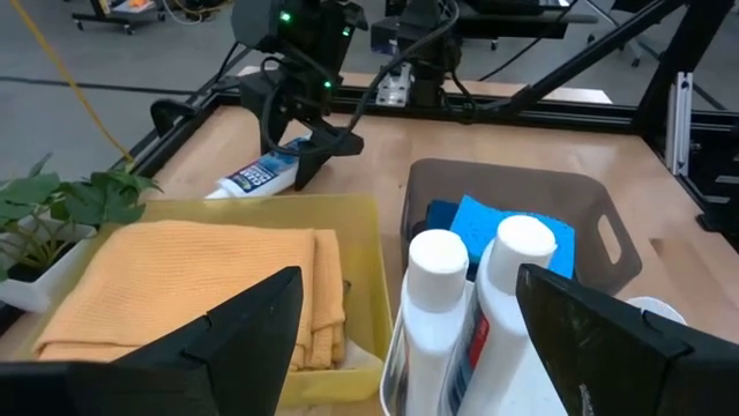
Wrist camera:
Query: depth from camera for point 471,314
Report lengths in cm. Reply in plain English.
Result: The camera sees point 471,314 at a depth of 20.2 centimeters.
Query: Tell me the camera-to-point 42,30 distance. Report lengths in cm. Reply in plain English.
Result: Point 42,30 lies at roughly 338.3 centimeters from the camera.
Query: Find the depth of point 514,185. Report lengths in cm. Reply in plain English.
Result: The z-distance from the camera to point 514,185 is 39.5 centimeters.
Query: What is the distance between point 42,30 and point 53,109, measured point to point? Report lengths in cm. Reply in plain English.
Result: A straight line from point 42,30 to point 53,109 would be 169.2 centimeters long.
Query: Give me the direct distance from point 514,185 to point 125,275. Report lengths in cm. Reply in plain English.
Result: A straight line from point 514,185 to point 125,275 would be 36.1 centimeters long.
